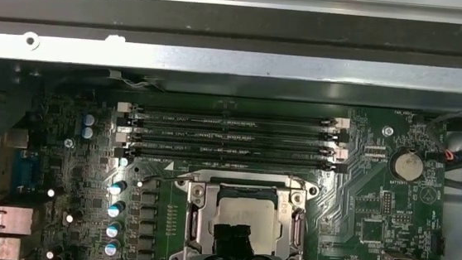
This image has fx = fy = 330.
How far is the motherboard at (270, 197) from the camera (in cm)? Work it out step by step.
Actual span: about 30.2 cm
Endpoints: (10, 197), (441, 197)
Apparent span = 441 - 10 = 431 px
Depth = focal length * actual span / apparent span = 330 * 30.2 / 431 = 23.1 cm
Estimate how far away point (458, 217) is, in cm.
24.8
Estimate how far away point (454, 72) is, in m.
0.088
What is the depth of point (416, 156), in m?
0.230
